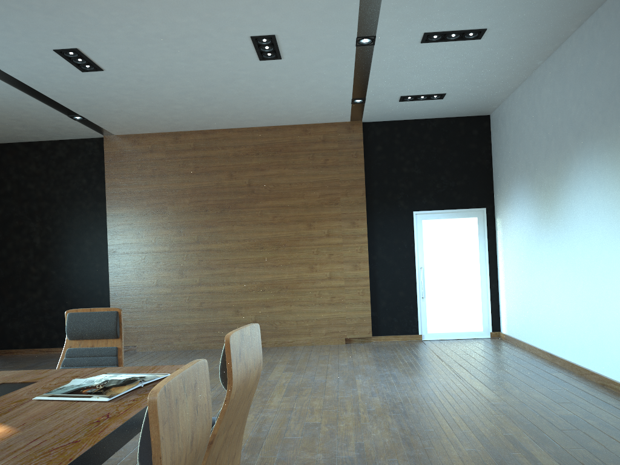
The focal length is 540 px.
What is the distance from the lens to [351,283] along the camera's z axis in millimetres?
8940

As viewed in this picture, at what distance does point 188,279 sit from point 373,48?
4.98 metres

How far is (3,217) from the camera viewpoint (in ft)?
30.8

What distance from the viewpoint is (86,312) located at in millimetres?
3614

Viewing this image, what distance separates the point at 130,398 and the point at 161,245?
23.0 feet

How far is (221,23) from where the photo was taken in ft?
17.0

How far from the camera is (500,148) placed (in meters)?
8.48

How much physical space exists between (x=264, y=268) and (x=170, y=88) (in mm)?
3329

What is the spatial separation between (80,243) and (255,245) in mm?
3085

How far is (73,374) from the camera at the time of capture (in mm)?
2995

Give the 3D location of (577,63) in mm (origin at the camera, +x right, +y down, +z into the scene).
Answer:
(2846, -2061, 5698)

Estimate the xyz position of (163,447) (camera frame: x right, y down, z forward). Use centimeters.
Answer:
(-29, 37, 105)

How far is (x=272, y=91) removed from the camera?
7.27 metres

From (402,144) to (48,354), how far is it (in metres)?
7.04

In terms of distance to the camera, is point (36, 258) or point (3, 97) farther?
point (36, 258)

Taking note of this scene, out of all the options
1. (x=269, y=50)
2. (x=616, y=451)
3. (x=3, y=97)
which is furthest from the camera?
(x=3, y=97)

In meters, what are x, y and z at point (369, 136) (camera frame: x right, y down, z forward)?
(1.00, -2.04, 9.06)

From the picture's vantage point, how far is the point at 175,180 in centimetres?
913

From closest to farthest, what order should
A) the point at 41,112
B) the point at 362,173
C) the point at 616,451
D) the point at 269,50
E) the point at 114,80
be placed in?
the point at 616,451 < the point at 269,50 < the point at 114,80 < the point at 41,112 < the point at 362,173

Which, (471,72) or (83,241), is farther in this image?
(83,241)

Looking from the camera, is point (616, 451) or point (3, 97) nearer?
point (616, 451)

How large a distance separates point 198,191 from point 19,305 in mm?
3728

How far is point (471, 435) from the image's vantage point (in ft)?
13.4
